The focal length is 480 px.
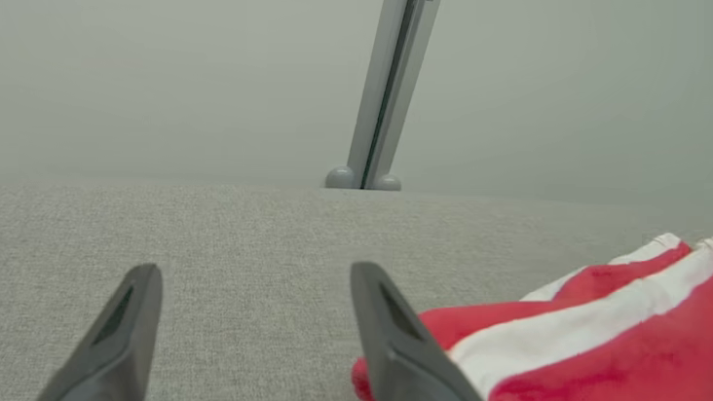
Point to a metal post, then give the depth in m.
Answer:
[398, 48], 0.649 m

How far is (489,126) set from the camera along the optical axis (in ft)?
2.336

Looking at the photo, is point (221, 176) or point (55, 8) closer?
point (55, 8)

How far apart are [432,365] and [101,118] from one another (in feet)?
2.036

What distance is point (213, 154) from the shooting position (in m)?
0.645

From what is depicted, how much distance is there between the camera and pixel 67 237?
0.243 metres

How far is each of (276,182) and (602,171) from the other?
1.621ft

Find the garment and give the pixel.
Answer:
(637, 398)

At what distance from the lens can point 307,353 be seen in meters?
0.201

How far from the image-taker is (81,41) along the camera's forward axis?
0.531 metres

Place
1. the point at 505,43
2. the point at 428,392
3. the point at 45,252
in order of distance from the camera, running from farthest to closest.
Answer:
the point at 505,43 → the point at 45,252 → the point at 428,392

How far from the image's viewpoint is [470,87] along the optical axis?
0.677 metres

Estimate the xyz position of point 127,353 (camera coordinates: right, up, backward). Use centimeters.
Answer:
(-3.6, -2.5, -7.0)

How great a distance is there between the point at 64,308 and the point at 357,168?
21.59 inches

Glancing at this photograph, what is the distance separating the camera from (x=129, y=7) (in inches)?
20.87

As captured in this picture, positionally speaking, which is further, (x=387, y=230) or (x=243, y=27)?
(x=243, y=27)

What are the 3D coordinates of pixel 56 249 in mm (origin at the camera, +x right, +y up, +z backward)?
(-161, -26, -233)

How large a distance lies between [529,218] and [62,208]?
0.326 meters

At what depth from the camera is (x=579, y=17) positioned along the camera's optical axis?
2.170ft
